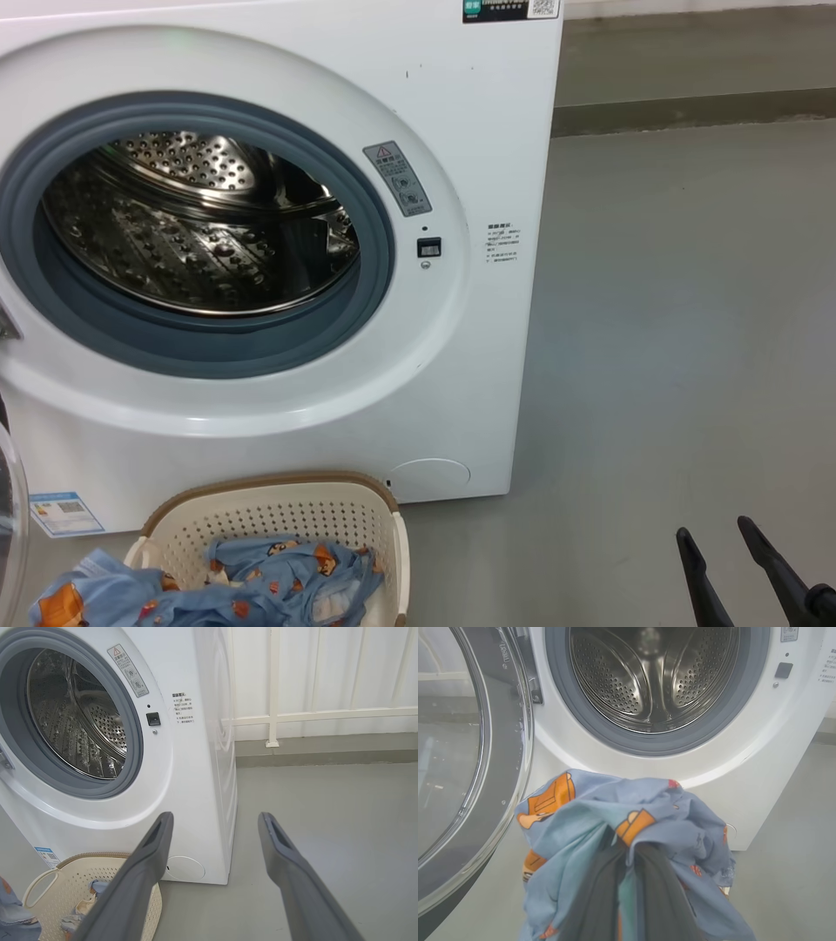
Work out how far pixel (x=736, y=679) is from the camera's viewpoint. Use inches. 13.4
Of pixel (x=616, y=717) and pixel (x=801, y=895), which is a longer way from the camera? pixel (x=801, y=895)
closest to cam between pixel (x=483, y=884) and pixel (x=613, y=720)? pixel (x=613, y=720)
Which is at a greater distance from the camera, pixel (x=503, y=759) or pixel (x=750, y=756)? pixel (x=750, y=756)
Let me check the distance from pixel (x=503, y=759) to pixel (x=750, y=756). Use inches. 15.6
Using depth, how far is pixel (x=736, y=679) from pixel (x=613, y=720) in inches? 8.7
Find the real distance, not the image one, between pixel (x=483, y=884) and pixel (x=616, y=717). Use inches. 18.9
